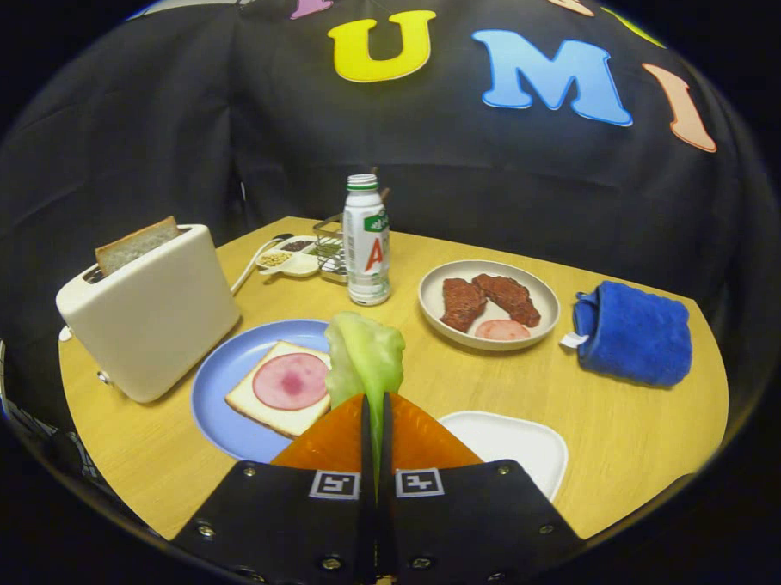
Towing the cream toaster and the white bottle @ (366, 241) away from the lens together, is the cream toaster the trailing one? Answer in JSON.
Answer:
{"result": "yes"}
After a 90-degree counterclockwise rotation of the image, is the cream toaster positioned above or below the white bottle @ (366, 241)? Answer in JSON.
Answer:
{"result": "below"}
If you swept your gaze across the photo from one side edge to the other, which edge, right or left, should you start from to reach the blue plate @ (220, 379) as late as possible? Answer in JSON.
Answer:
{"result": "right"}
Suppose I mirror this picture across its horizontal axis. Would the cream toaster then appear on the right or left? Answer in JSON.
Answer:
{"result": "left"}
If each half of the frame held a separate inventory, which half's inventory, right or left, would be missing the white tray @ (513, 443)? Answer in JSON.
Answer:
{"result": "left"}
